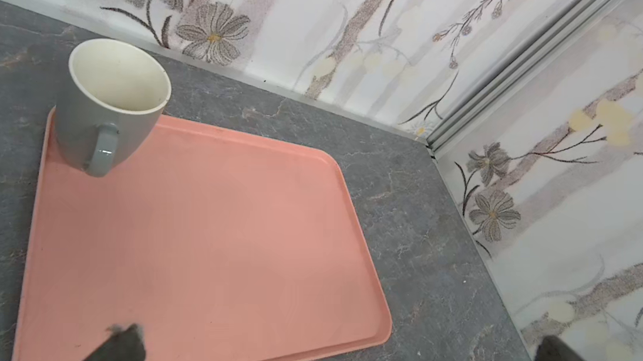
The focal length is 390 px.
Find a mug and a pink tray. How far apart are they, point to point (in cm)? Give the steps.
Mug: pixel (117, 85), depth ≈ 36.8 cm
Pink tray: pixel (211, 246), depth ≈ 40.9 cm
Gap in the image plane ≈ 17.1 cm
Depth gap = 40.9 − 36.8 = 4.1 cm
Distance = √(gap in the image plane² + depth gap²) = √(17.1² + 4.1²) = 17.6 cm
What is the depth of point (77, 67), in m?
0.32
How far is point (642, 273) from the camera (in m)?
0.65
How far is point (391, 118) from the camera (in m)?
0.89
